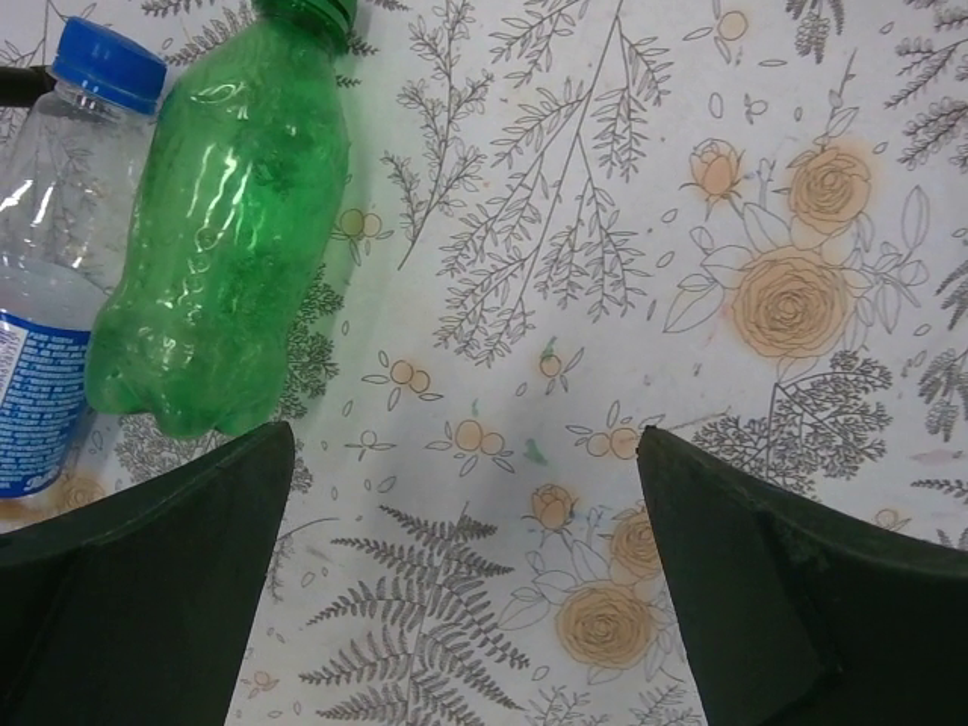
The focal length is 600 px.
Determine if the end effector, advanced 10 centimeters along its pointing direction, would still be short of the green bottle. Yes or no?
Answer:
no
I need the distance from the fingertips to the blue cap. Report lengths in cm. Round it.
Answer:
about 17 centimeters
What lateral offset do the fingertips have to make up to be aligned with the green bottle (cm)? Round it.
Answer:
7 centimeters left
